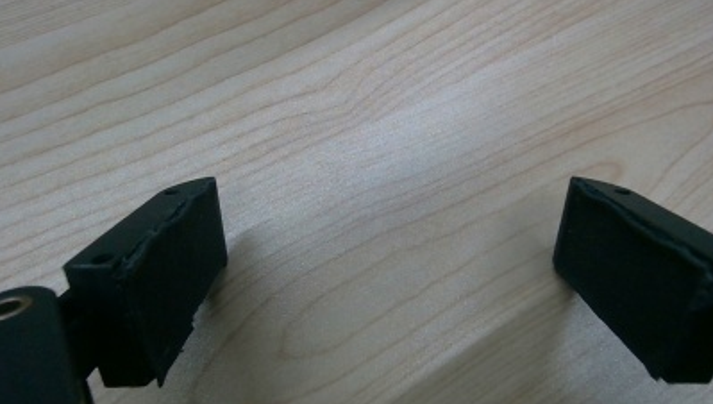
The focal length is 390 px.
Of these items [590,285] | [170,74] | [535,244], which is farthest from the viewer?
[170,74]

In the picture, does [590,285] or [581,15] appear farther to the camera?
[581,15]

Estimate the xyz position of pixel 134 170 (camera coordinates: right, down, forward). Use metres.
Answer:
(-0.063, -0.009, 0.111)

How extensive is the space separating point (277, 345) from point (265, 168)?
0.05m

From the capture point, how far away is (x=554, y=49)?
129mm

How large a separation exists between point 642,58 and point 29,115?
19.5cm

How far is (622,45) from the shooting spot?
0.425 feet

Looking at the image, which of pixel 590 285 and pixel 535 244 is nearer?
pixel 590 285

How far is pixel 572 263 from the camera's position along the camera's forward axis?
0.09 metres

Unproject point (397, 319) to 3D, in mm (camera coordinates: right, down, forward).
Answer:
(10, 29, 95)

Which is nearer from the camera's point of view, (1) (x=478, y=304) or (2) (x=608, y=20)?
(1) (x=478, y=304)

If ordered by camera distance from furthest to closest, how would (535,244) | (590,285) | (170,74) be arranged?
1. (170,74)
2. (535,244)
3. (590,285)

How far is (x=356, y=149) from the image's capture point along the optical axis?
0.11m

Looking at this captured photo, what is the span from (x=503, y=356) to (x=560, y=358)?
0.01 m

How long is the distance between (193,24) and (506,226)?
0.12 meters

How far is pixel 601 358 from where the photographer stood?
0.09 m

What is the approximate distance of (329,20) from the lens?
134 millimetres

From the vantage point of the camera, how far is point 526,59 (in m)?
0.13

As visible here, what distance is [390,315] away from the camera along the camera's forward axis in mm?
95

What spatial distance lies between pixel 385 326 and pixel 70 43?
0.441 ft

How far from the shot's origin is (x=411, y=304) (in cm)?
9.6

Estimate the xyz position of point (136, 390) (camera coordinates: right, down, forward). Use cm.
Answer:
(-5.0, 4.3, 8.8)

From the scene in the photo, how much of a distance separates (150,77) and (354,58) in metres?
0.07
